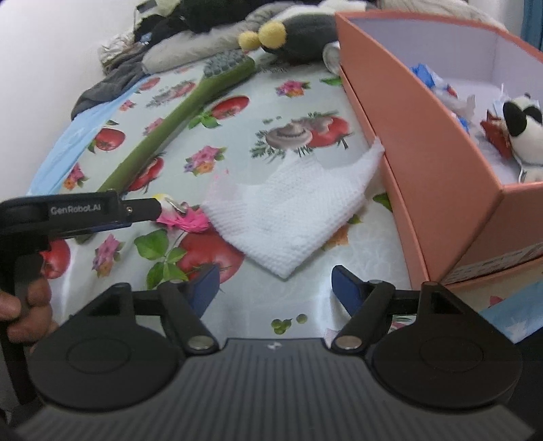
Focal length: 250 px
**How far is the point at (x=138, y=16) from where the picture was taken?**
Around 131.0 centimeters

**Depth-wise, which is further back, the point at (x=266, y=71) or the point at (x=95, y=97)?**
The point at (x=95, y=97)

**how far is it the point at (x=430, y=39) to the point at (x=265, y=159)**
Around 32.4 centimeters

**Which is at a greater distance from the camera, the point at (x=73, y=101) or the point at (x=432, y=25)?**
The point at (x=73, y=101)

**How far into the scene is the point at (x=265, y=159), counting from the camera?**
Around 28.3 centimeters

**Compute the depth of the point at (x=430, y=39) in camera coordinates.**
Around 26.6 centimeters

